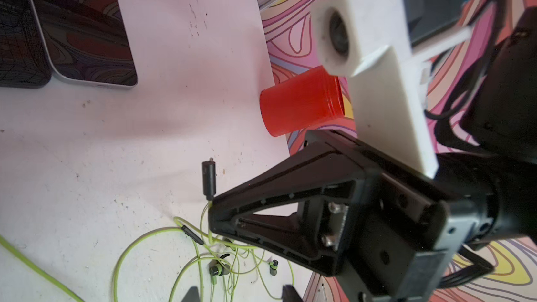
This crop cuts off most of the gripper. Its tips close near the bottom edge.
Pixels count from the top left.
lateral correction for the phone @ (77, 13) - left by 13.4 centimeters
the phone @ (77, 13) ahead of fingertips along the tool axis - 15.2 centimeters
